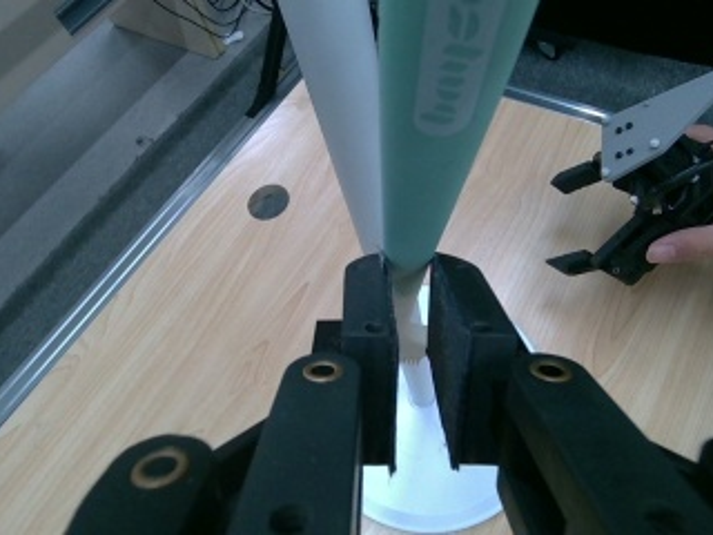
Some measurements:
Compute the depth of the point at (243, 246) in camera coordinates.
roughly 0.535 m
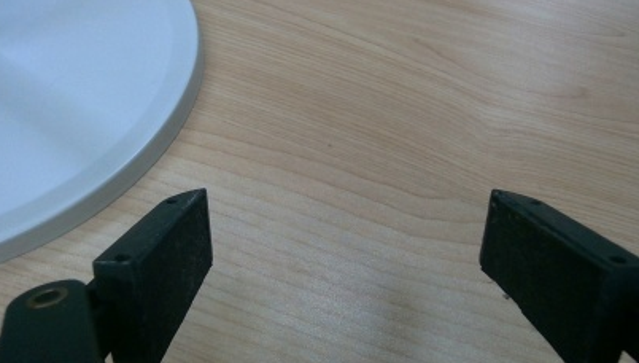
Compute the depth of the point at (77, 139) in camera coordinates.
roughly 0.140 m
